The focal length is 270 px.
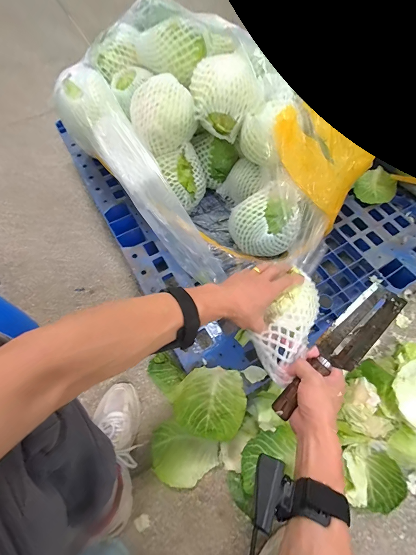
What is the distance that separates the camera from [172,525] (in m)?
0.556

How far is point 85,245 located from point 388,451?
92.4cm

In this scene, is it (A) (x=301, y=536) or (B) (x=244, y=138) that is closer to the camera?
(A) (x=301, y=536)

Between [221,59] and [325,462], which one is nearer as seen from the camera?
[325,462]

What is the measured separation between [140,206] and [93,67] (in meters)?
0.328

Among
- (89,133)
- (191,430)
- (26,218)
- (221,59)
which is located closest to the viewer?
(191,430)

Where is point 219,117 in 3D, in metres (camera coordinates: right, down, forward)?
(0.025, -0.338, 0.578)

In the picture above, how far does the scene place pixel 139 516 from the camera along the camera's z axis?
0.558 meters

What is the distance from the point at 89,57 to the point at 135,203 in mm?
347

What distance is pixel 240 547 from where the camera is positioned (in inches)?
21.08

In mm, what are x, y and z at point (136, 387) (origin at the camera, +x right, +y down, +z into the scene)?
(-176, 270, 672)

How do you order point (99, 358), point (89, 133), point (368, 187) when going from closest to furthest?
point (99, 358), point (89, 133), point (368, 187)

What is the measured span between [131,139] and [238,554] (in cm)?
86.3

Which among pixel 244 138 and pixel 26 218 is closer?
pixel 244 138

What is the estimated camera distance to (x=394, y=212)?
73.5 cm

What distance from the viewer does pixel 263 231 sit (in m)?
0.550

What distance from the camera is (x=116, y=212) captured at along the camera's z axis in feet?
2.374

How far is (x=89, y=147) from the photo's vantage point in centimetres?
64.2

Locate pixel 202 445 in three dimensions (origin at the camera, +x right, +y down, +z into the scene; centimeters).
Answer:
(-1.3, 37.5, 61.1)

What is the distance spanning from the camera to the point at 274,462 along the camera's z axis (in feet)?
1.074

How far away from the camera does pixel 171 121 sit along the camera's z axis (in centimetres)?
53.6

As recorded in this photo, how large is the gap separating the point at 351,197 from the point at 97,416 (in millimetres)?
834

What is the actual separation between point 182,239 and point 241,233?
5.10 inches
